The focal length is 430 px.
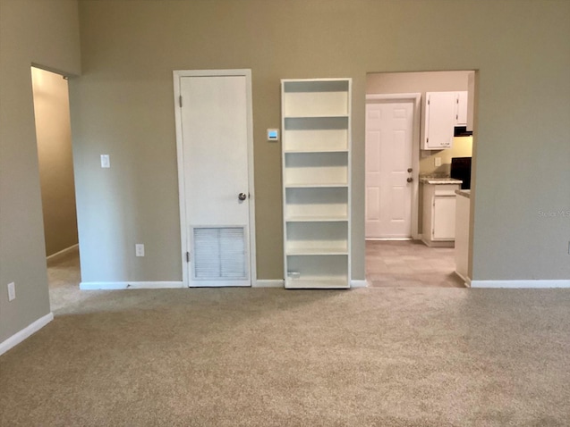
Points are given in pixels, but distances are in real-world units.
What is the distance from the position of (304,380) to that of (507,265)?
2595 mm

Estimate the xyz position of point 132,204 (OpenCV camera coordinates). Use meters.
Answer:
(-1.47, -0.09, 4.18)

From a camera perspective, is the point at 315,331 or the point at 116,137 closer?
the point at 315,331

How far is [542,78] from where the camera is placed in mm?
3869

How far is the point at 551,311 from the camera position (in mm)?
3486

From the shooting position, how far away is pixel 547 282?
13.4ft

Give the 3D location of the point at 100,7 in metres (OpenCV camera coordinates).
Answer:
(-1.68, -1.87, 3.94)

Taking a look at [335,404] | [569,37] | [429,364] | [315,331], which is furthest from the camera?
[569,37]

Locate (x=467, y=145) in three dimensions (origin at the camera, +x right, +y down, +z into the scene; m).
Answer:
(2.66, -1.00, 6.32)

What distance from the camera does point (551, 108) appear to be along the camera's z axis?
390 cm

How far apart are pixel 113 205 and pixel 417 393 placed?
3.19 metres

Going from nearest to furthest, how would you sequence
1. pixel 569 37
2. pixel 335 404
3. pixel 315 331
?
1. pixel 335 404
2. pixel 315 331
3. pixel 569 37

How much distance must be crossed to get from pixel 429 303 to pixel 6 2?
12.8ft

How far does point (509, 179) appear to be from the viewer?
13.1 ft

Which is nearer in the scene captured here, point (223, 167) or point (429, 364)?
point (429, 364)

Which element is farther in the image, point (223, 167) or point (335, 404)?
point (223, 167)

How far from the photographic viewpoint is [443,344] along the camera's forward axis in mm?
2911

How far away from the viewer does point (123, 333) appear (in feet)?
10.4

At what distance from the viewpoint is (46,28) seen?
3422 mm

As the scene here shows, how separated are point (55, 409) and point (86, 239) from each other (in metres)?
2.27

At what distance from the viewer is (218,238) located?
420cm

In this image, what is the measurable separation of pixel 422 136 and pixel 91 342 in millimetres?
5069

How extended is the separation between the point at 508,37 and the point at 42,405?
14.5 ft
